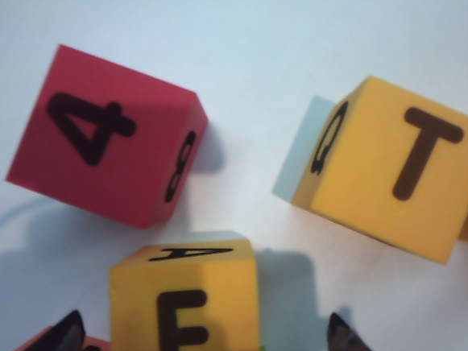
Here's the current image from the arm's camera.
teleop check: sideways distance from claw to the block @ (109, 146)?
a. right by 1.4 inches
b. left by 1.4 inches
b
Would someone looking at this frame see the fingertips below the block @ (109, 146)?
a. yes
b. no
a
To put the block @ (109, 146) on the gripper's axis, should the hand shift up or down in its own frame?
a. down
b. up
b
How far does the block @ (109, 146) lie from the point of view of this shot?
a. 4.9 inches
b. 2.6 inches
a
